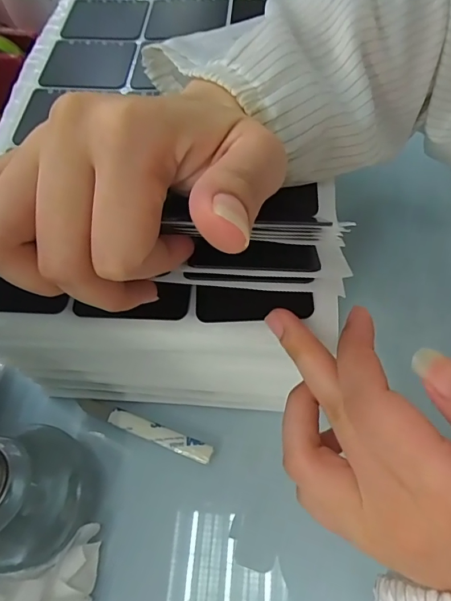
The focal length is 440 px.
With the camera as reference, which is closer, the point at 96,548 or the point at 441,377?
the point at 441,377

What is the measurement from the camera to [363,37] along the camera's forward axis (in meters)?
0.215

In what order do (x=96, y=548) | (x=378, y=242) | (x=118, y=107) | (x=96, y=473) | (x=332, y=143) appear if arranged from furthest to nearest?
(x=378, y=242), (x=96, y=473), (x=96, y=548), (x=332, y=143), (x=118, y=107)

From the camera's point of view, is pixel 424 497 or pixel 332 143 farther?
pixel 332 143

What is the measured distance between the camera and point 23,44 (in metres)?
0.412

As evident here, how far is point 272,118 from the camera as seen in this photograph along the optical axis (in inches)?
7.19

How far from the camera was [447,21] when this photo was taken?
241 millimetres

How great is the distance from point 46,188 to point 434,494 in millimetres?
160

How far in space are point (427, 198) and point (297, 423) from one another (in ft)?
0.959

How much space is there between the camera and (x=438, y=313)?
424 mm

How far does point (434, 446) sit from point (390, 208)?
307 millimetres

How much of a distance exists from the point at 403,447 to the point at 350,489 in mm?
32

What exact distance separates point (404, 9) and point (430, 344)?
30.6 centimetres

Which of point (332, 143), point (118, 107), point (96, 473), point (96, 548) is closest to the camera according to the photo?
point (118, 107)

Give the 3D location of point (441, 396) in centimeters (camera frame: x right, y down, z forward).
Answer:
(7.8, 3.5, 15.5)

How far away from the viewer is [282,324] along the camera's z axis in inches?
7.54

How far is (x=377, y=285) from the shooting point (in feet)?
1.454

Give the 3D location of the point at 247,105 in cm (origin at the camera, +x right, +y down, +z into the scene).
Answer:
(0.9, -8.0, 18.0)

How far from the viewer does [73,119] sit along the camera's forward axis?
13.8cm

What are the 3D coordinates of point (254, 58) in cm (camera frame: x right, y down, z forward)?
(1.3, -10.6, 19.1)

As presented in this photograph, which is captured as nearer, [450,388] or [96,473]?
[450,388]

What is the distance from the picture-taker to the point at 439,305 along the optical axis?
1.385ft

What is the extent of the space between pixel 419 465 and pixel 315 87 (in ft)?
0.518
